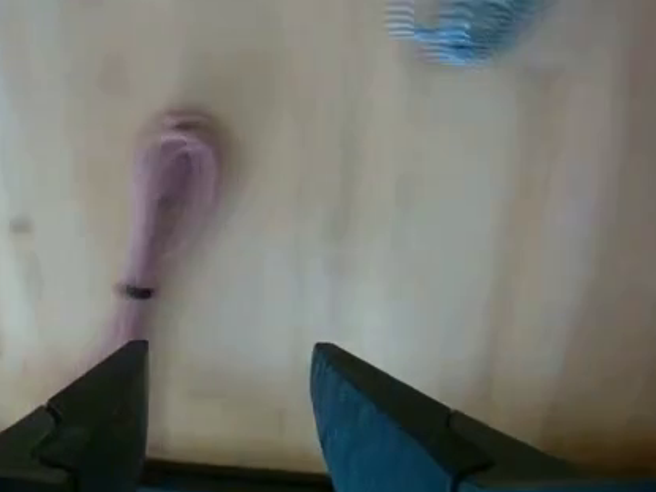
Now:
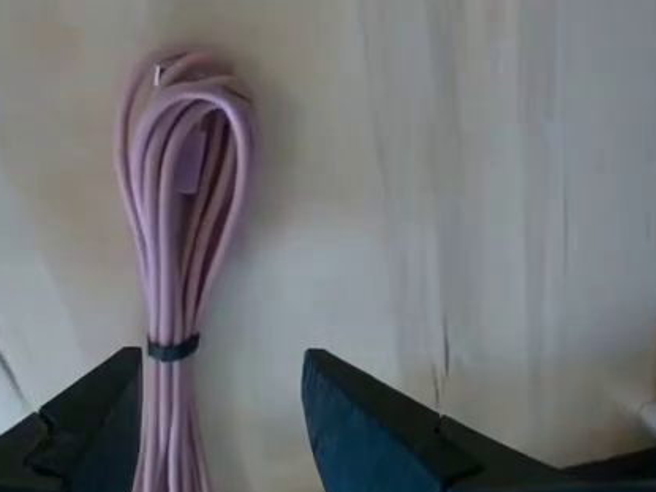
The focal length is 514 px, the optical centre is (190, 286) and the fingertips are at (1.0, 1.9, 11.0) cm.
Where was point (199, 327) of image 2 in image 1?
[158, 288]
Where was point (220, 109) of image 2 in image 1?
[193, 151]
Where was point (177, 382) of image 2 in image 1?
[134, 317]
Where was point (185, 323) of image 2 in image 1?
[148, 278]
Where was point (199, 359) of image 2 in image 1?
[154, 311]
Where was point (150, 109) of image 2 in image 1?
[154, 139]
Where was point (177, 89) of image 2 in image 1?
[174, 132]
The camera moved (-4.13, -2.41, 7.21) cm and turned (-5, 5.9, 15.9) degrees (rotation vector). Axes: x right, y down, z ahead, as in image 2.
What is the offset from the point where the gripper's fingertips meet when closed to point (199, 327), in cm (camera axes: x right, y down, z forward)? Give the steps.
Match in image 1: (158, 288)
Lens distortion: small
Without the rotation = (158, 288) rotated by (5, -5.9, -15.9) degrees = (100, 260)
Shift in x = 100 - 199 = -99 px
Pixels from centre = 100 - 190 = -90 px
Depth = (focal length × move right - pixels from centre × move ahead) / shift = (514 × (-4.13) - (-90) × 7.21) / (-99) = (-2122.82 - (-648.9)) / (-99) = -1473.92 / (-99) = 14.9 cm
Right of the camera = (x - centre x) × depth / focal length = (199 - 190) × 14.9 / 514 = 0.3 cm
Down from the camera = (y - centre y) × depth / focal length = (327 - 286) × 14.9 / 514 = 1.2 cm
Offset = (right, down, depth) - fingertips = (0.3, 1.2, 14.9) - (1.0, 1.9, 11.0) = (-0.7, -0.7, 3.9) cm
Between the fingers? no
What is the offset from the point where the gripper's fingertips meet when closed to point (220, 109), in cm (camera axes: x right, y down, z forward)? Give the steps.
Match in image 1: (193, 151)
Lens distortion: small
Without the rotation = (193, 151) rotated by (5, -5.9, -15.9) degrees = (95, 113)
Shift in x = 95 - 220 = -125 px
Pixels from centre = 95 - 190 = -95 px
Depth = (focal length × move right - pixels from centre × move ahead) / shift = (514 × (-4.13) - (-95) × 7.21) / (-125) = (-2122.82 - (-684.95)) / (-125) = -1437.87 / (-125) = 11.5 cm
Right of the camera = (x - centre x) × depth / focal length = (220 - 190) × 11.5 / 514 = 0.7 cm
Down from the camera = (y - centre y) × depth / focal length = (109 - 286) × 11.5 / 514 = -4.0 cm
Offset = (right, down, depth) - fingertips = (0.7, -4.0, 11.5) - (1.0, 1.9, 11.0) = (-0.3, -5.9, 0.5) cm
Between the fingers? no
